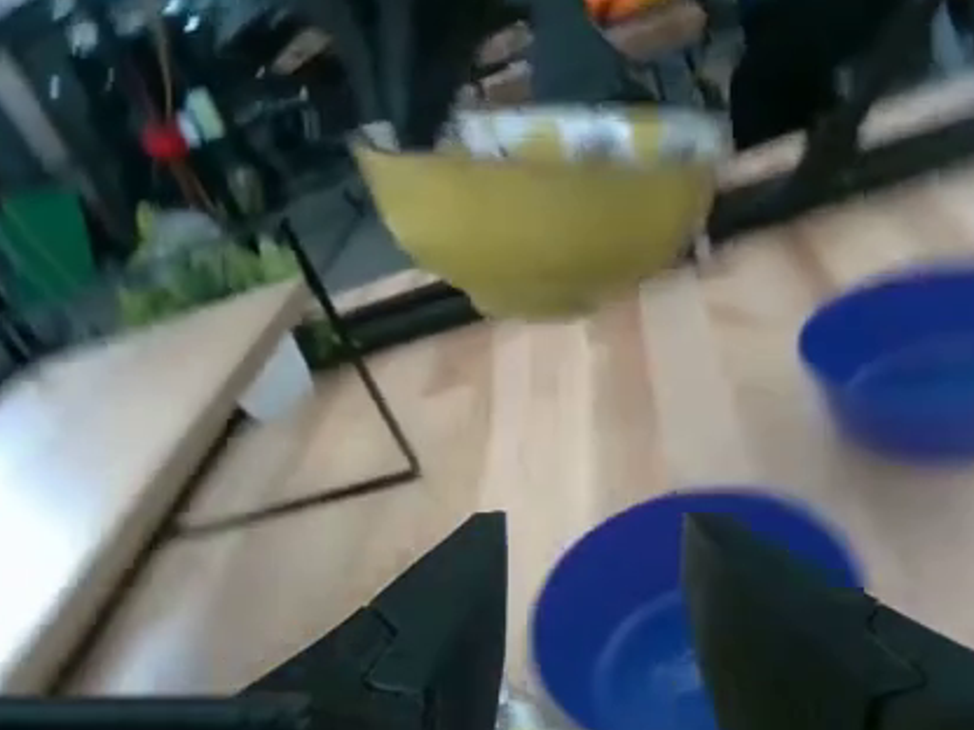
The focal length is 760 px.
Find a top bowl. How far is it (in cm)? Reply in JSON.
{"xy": [551, 207], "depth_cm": 19.3}
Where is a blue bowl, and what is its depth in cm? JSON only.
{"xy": [940, 349], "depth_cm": 39.7}
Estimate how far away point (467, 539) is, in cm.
9.3
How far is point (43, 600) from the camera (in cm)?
22.6
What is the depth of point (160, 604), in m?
0.48
